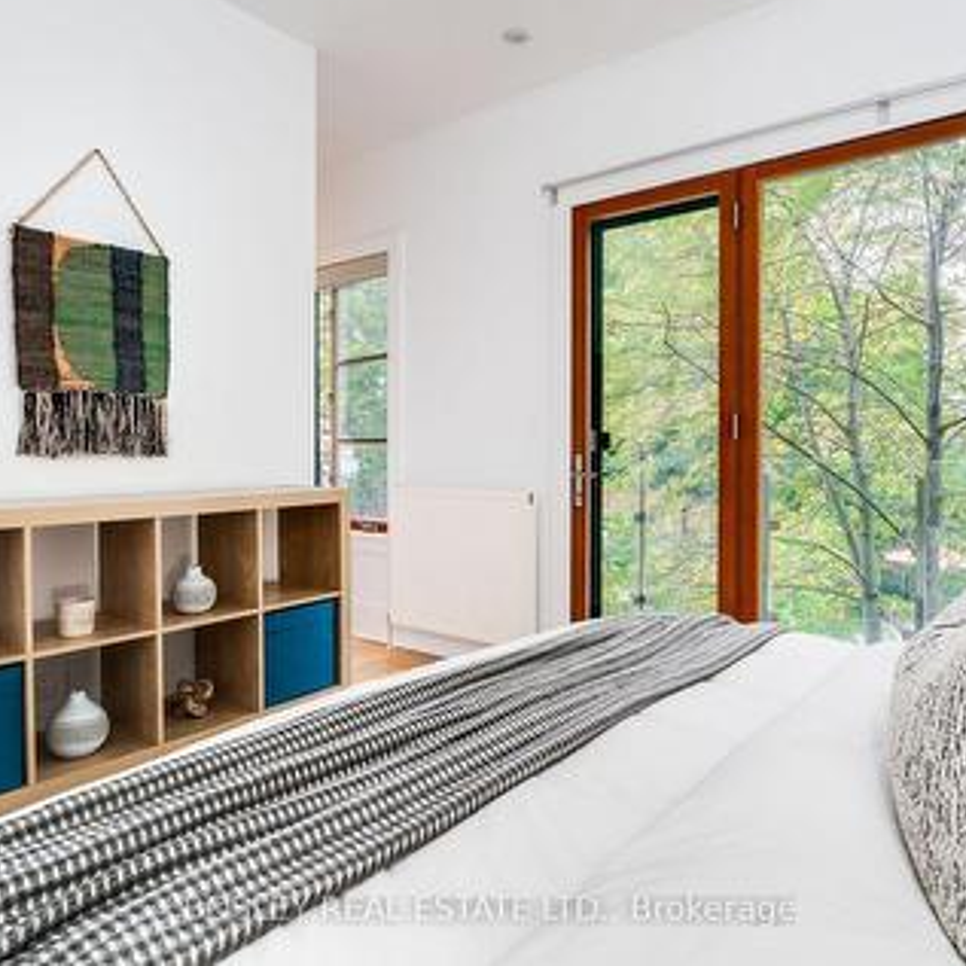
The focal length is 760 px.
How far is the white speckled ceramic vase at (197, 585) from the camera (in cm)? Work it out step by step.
Opposite edges: (195, 562), (195, 614)
Real size ≈ 17.0 cm
Size in pixels = 614 - 562 = 52 px
Depth = focal length × real size / size in pixels = 760 × 17.0 / 52 = 248.5 cm
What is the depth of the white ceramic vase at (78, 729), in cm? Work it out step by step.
Opposite edges: (76, 689), (76, 759)
Real size ≈ 19.8 cm
Size in pixels = 759 - 689 = 70 px
Depth = focal length × real size / size in pixels = 760 × 19.8 / 70 = 215.0 cm
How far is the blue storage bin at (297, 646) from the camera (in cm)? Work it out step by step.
Opposite edges: (302, 604), (302, 698)
Real size ≈ 33.2 cm
Size in pixels = 698 - 604 = 94 px
Depth = focal length × real size / size in pixels = 760 × 33.2 / 94 = 268.4 cm
